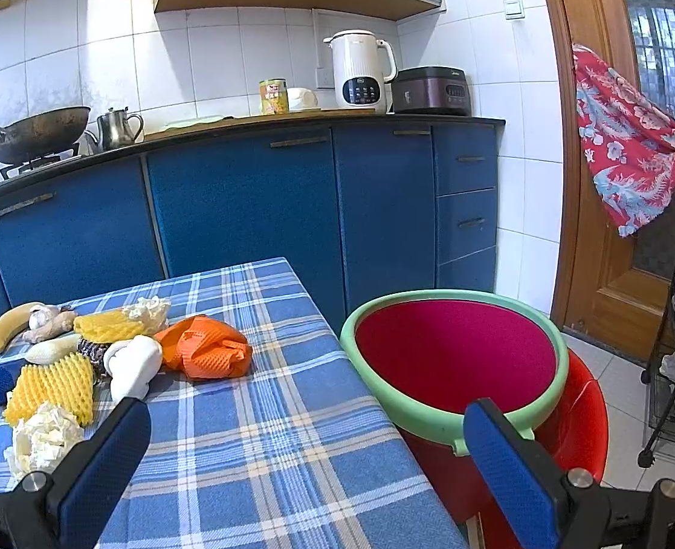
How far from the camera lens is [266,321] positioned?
398mm

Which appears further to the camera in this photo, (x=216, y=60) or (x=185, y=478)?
(x=216, y=60)

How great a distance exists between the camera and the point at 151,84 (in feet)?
3.40

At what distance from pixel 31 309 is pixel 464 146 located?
1294 mm

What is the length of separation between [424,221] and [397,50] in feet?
3.18

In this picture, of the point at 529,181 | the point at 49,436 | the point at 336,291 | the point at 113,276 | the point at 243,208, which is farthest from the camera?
the point at 529,181

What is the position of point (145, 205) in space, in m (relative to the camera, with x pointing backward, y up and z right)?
(-0.702, 0.150, -0.403)

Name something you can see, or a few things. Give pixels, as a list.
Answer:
- basin (455, 425)

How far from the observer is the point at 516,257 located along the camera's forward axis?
1.40m

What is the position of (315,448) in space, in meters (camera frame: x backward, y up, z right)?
(-0.224, -0.114, -0.013)

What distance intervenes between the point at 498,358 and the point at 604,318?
1.01 meters

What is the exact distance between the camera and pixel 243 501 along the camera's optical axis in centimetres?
18.4

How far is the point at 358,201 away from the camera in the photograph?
3.295ft

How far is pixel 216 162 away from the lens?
0.76 m

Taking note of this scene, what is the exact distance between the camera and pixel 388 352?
475mm

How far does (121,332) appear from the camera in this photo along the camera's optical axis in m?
0.30

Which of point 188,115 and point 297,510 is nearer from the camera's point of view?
point 297,510

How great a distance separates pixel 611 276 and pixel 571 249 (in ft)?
0.60
